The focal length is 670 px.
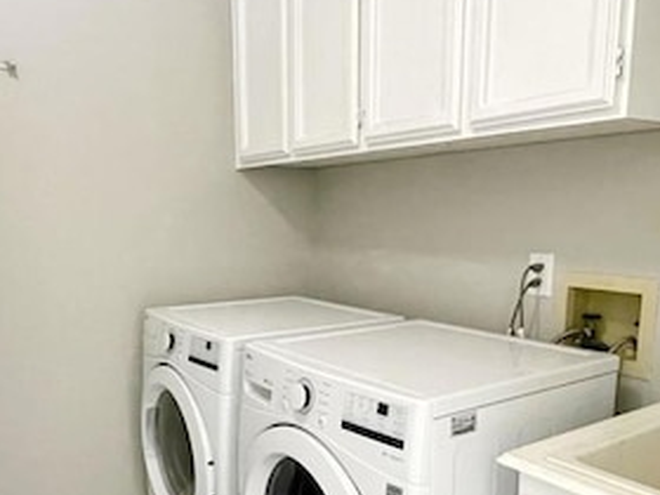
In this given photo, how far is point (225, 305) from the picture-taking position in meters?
2.46

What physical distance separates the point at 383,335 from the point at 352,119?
0.63m

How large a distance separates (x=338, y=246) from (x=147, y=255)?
74 centimetres

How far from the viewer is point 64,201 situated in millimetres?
2328

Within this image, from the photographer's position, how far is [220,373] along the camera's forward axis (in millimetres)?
1776

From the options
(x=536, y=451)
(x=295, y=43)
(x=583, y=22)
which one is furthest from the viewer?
(x=295, y=43)

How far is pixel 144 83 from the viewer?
8.15ft

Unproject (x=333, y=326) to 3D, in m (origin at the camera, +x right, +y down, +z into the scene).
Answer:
(0.01, 0.25, 1.99)

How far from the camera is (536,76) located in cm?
149

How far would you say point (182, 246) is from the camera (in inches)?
101

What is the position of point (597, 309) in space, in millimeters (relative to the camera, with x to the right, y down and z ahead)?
(711, 174, 1759)

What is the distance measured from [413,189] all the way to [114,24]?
1154mm

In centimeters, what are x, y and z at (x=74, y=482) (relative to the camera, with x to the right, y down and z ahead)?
(-93, 86, 234)

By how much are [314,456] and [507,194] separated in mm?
1020

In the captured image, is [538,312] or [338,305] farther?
[338,305]

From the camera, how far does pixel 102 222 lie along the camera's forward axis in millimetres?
2394

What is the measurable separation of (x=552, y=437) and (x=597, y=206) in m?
0.69

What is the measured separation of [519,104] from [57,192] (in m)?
1.55

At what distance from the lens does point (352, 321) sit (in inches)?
82.9

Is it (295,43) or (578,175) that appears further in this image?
(295,43)

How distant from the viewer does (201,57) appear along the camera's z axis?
2597 millimetres

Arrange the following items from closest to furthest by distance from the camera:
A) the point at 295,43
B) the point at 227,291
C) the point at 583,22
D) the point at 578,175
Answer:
the point at 583,22, the point at 578,175, the point at 295,43, the point at 227,291

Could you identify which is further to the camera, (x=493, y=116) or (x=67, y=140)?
(x=67, y=140)
